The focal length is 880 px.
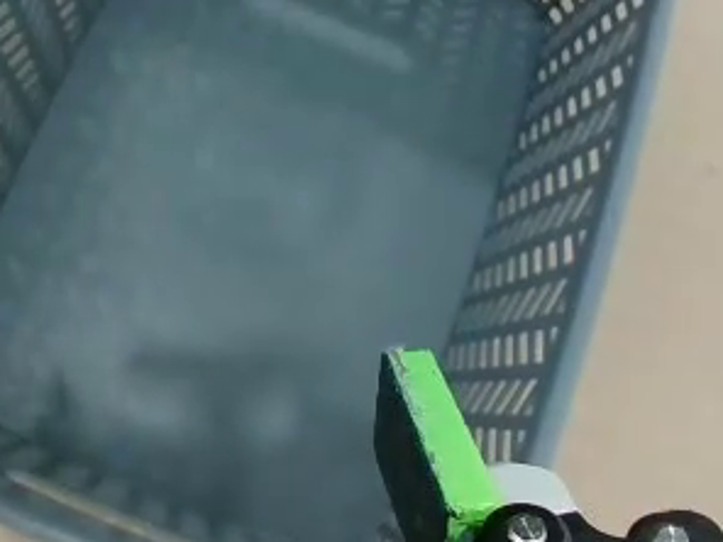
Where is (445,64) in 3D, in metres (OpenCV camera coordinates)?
(0.042, -0.099, 0.419)

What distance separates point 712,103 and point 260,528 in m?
0.314

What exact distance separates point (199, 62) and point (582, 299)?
0.696 ft

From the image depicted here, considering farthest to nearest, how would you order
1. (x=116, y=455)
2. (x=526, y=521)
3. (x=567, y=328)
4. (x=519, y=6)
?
(x=519, y=6) → (x=116, y=455) → (x=567, y=328) → (x=526, y=521)

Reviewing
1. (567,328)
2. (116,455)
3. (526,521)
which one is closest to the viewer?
(526,521)

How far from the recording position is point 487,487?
11.0cm

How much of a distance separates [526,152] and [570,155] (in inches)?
2.15

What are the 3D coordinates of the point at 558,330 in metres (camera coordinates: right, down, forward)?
(0.066, 0.021, 0.290)

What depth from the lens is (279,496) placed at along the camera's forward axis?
37.4 cm

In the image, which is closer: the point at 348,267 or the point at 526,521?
the point at 526,521

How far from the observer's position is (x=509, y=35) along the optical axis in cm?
42.8

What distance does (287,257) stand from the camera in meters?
0.390

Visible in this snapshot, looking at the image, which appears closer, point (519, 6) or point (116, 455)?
point (116, 455)

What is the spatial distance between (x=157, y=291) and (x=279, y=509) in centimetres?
10.8

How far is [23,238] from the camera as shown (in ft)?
1.211

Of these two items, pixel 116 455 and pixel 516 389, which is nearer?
pixel 516 389

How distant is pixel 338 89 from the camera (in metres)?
0.406

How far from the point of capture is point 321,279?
1.285 ft

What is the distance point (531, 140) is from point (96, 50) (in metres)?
0.205

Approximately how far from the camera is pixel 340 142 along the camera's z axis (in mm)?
403

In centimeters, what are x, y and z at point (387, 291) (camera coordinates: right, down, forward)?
(1.2, 0.9, 39.7)

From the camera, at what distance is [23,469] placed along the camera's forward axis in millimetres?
305

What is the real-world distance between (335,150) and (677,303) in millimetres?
186
